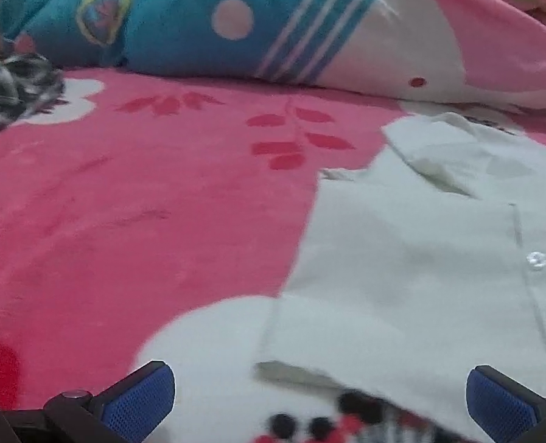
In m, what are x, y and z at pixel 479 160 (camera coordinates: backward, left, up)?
(-0.388, -0.188, 0.059)

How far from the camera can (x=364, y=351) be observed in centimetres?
18.4

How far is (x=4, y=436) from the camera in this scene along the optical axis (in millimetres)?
69

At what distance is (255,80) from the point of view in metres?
0.627

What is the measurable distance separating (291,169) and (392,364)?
218mm

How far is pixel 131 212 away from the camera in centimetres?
27.2

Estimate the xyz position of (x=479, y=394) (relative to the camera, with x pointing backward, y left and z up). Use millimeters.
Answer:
(-116, -60, -50)

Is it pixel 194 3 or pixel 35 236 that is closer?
pixel 35 236

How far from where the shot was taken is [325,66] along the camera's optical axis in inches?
22.39

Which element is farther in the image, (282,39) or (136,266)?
(282,39)

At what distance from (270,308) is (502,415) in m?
0.128

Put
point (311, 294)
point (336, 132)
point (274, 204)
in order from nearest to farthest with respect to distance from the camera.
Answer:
point (311, 294) → point (274, 204) → point (336, 132)

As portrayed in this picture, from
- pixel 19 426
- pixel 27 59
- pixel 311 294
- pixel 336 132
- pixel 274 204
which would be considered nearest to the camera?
pixel 19 426

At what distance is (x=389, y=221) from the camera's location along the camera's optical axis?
9.36 inches

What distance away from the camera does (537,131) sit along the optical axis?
1.922 ft

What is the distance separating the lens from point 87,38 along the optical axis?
2.085 feet

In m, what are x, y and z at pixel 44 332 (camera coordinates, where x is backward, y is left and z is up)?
(-0.183, 0.104, -0.047)

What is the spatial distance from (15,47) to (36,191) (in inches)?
20.67

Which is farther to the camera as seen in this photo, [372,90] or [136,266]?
[372,90]

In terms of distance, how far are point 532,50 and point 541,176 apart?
28.0 cm

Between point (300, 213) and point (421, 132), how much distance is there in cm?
18.3

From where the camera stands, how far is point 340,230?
0.235 metres

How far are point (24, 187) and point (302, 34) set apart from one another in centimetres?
38.6
